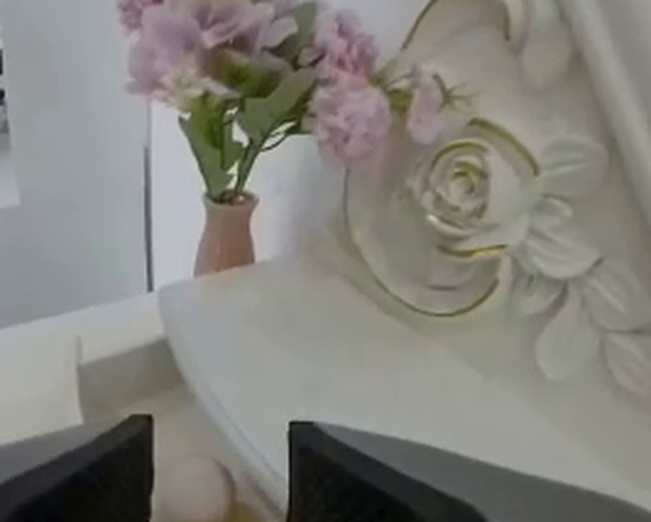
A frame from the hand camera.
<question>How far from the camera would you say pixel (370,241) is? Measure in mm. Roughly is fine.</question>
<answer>246</answer>
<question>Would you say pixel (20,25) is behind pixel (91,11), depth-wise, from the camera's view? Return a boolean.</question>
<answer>False</answer>
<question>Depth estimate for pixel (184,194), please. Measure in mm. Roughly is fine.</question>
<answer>558</answer>
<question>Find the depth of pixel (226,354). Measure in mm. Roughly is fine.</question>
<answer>194</answer>
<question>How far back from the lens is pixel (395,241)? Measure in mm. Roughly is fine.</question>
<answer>232</answer>
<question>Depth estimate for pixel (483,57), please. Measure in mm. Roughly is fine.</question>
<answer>170</answer>
